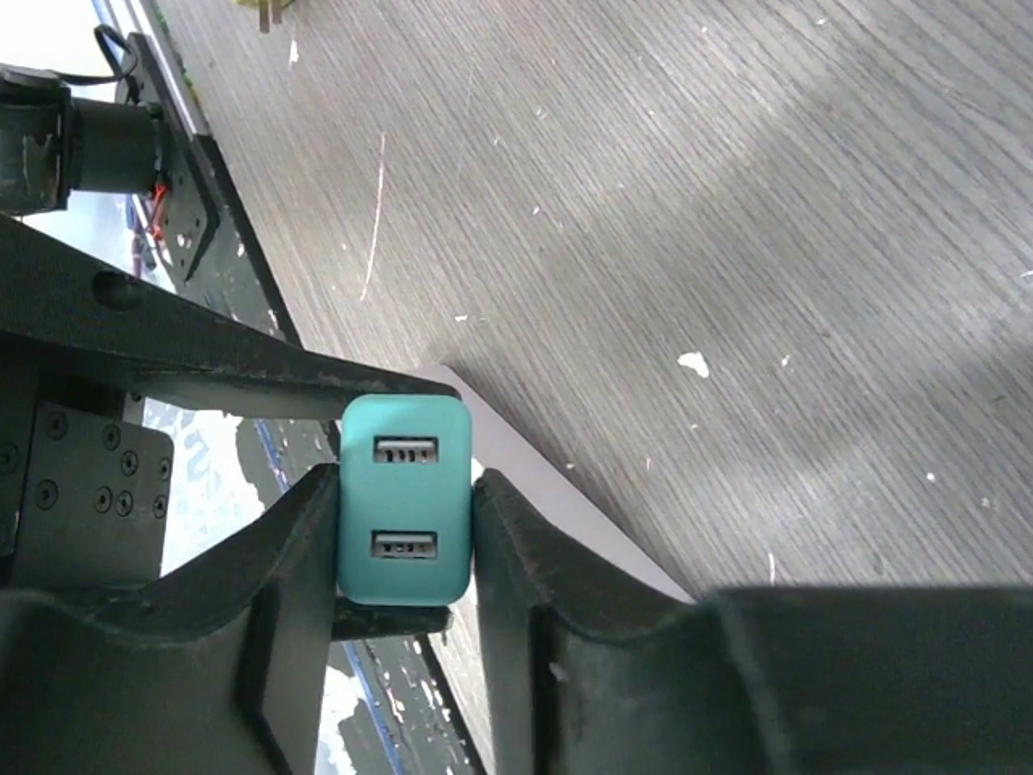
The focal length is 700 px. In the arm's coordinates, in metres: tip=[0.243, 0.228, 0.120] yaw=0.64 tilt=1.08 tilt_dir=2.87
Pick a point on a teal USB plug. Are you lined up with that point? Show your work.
Teal USB plug: pixel (404, 533)
Where the gripper would land if lowered straight down: (672, 428)
Error right in the image ≈ 0.016 m, after correcting for the viewing angle (in raw pixels, the point is left of the landing spot)
Error up in the image ≈ -0.006 m
Image right, in the arm's axes = (cos(yaw), sin(yaw)) = (cos(0.64), sin(0.64)) = (0.802, 0.597)
Image up, in the arm's axes = (-sin(yaw), cos(yaw)) = (-0.597, 0.802)
Move = error right * image right + error up * image up = 0.016 * (0.802, 0.597) + (-0.006) * (-0.597, 0.802) = (0.016, 0.005) m
Target = tip + move = (0.243, 0.228) + (0.016, 0.005) = (0.259, 0.233) m
Length of the move = sqrt(0.016^2 + 0.005^2) = 0.017 m
Lined up (within 0.02 m)? 0.017 < 0.02, so yes
